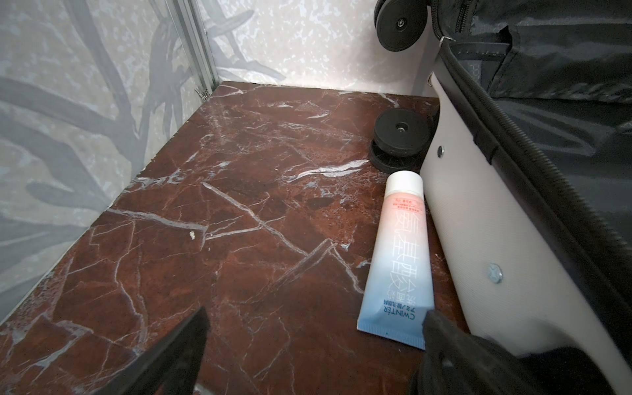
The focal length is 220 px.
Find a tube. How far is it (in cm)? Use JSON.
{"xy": [400, 252], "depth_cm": 16.9}
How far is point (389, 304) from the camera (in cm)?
15.7
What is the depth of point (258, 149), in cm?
28.0
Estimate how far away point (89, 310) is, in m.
0.163
